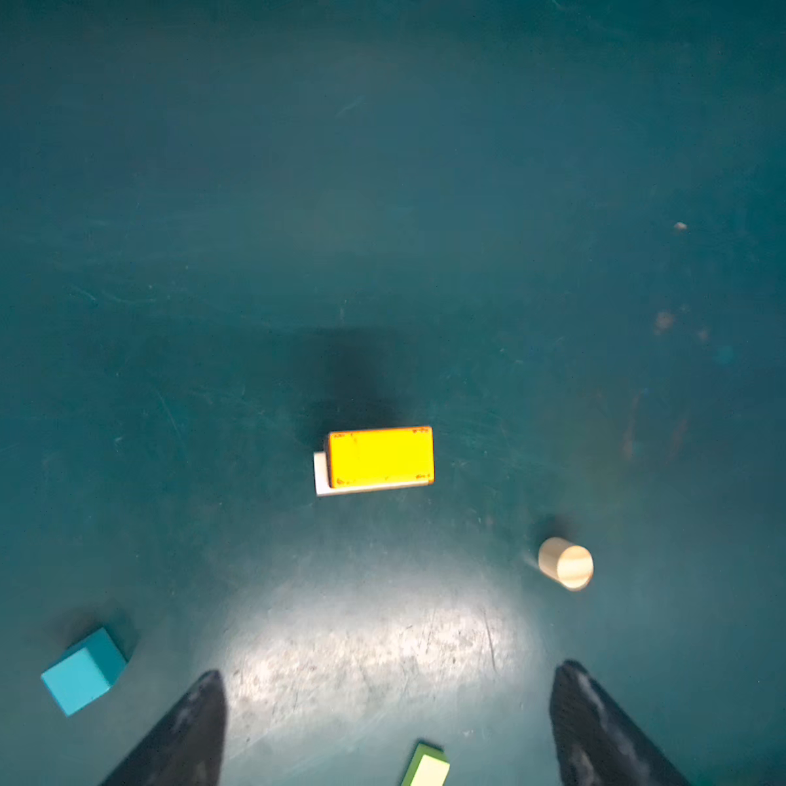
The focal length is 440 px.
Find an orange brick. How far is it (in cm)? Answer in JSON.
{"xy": [380, 456], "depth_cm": 24.6}
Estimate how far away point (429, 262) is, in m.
0.336
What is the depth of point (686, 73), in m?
0.370
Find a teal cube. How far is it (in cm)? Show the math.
Location: (84, 670)
Endpoints: (70, 647), (103, 695)
Span in the image = sqrt((103 - 70)**2 + (695 - 647)**2) = 58 px
Actual span ~ 3.5 cm
Distance from the camera = focal length * actual span / span in the image = 440 * 3.5 / 58 = 26.6 cm
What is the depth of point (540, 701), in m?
0.368
